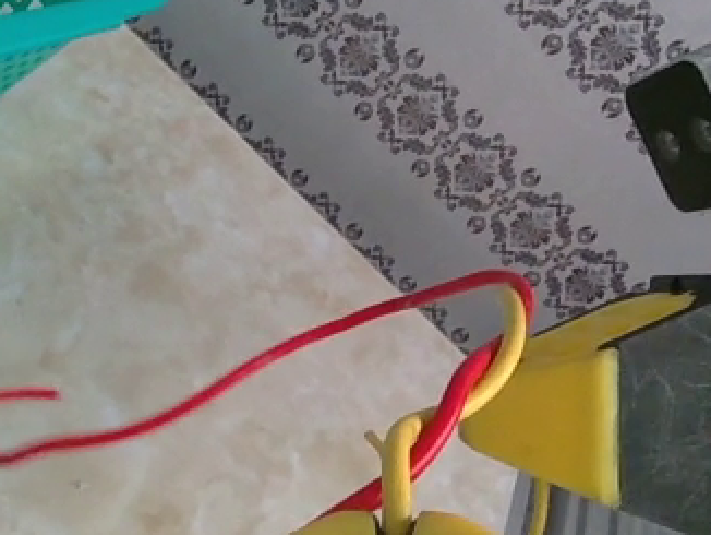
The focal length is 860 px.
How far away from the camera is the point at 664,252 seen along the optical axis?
0.61 m

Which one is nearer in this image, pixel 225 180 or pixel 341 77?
pixel 225 180

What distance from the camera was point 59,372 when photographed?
379mm

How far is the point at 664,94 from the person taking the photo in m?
0.22

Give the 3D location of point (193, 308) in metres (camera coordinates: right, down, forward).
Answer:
(-0.085, 0.022, 0.456)

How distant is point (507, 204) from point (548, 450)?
1.477 ft

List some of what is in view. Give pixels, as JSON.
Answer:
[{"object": "yellow cable", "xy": [400, 472]}, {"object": "red cable", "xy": [247, 367]}]

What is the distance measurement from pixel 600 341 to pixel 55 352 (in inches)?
10.45

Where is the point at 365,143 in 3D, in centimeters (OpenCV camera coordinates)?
(0.8, -9.3, 64.4)

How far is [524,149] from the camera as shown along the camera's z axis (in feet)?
2.00

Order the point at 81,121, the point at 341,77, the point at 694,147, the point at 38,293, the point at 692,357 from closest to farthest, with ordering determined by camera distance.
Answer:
the point at 692,357 < the point at 694,147 < the point at 38,293 < the point at 81,121 < the point at 341,77

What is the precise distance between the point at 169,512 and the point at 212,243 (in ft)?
0.57

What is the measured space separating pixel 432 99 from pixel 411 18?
59mm

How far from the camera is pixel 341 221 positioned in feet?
2.23

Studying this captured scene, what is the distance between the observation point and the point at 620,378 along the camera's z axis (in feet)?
0.62

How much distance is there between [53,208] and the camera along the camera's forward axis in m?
0.43

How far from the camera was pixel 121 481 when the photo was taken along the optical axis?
14.43 inches

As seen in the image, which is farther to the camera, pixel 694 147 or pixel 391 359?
pixel 391 359
